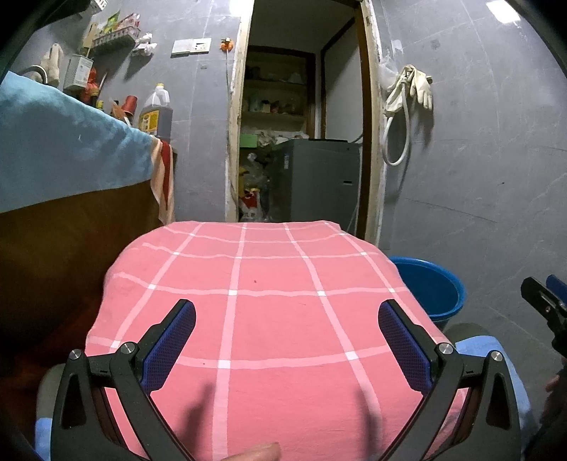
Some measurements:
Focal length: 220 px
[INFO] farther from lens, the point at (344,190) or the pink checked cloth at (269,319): The point at (344,190).
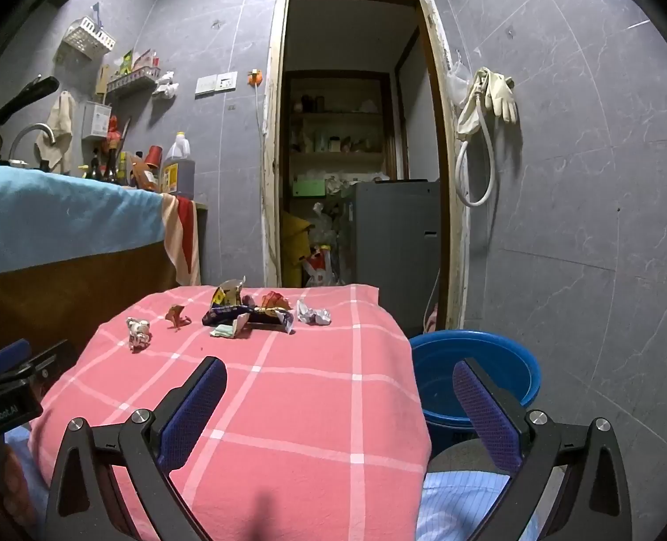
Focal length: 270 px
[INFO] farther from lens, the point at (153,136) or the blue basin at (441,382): The point at (153,136).
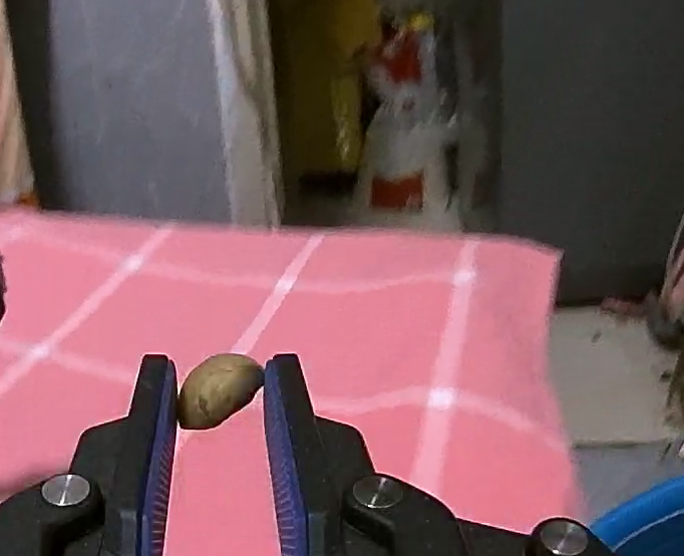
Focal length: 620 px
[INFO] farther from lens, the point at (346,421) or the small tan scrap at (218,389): The point at (346,421).
